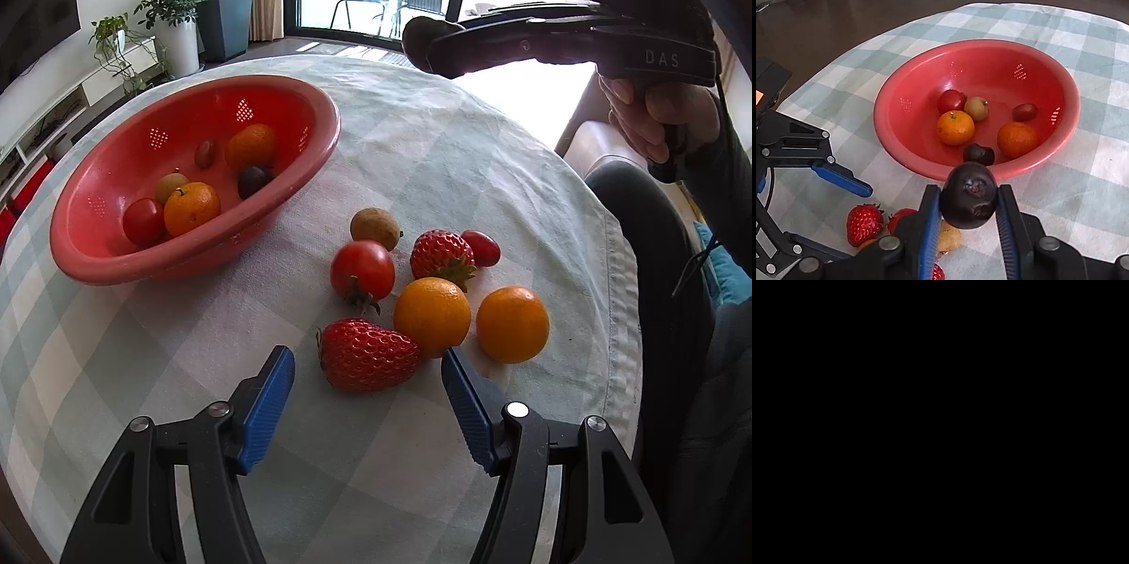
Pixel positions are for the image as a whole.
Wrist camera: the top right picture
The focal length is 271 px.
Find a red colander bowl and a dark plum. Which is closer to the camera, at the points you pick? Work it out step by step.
Red colander bowl: pixel (896, 136), depth ~ 23.6 cm
Dark plum: pixel (971, 195), depth ~ 10.6 cm
Comparison: 10.6 < 23.6
Closer to the camera: dark plum
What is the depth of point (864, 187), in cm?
23.0
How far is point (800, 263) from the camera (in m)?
0.063
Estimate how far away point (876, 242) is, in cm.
7.8
